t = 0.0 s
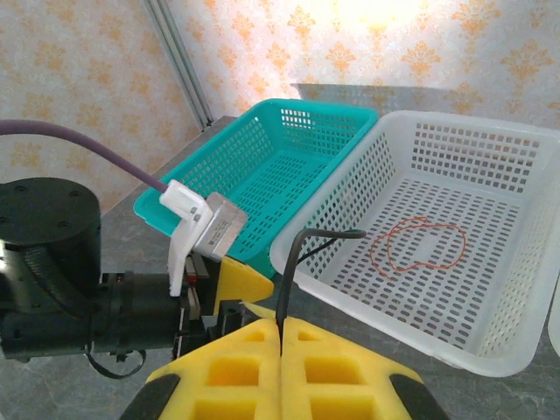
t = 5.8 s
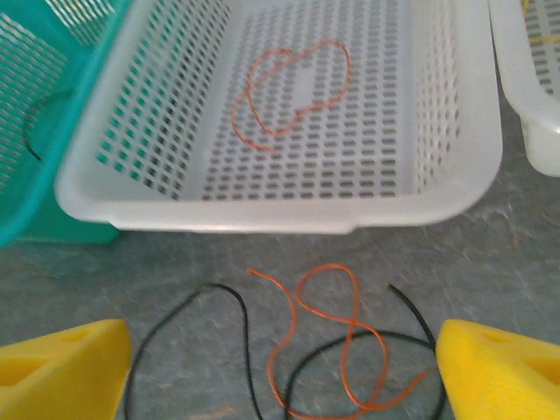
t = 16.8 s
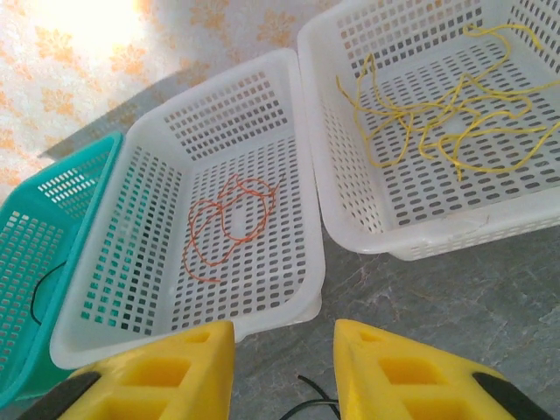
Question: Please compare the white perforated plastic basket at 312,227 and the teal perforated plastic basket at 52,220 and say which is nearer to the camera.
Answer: the white perforated plastic basket

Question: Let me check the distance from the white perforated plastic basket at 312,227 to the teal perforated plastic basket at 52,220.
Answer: 0.539 meters

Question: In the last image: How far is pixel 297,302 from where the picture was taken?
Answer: 0.220 meters

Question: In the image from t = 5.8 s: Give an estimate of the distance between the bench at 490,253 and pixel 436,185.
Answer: 0.109 meters

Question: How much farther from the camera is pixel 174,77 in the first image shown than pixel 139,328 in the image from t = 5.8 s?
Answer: 0.568 meters

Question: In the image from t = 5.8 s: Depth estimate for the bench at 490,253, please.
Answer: 0.224 meters

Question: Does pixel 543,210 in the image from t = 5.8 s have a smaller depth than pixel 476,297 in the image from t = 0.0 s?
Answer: yes

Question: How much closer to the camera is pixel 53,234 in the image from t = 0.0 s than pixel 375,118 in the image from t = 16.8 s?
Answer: 0.246 meters

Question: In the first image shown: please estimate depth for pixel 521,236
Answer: 0.439 meters

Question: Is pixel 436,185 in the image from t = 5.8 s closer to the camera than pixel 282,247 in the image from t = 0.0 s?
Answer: yes

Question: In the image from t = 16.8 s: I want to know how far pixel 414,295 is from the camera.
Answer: 0.294 meters

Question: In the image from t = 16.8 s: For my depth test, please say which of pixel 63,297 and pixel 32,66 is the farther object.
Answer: pixel 32,66

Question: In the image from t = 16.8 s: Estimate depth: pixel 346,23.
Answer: 0.426 meters

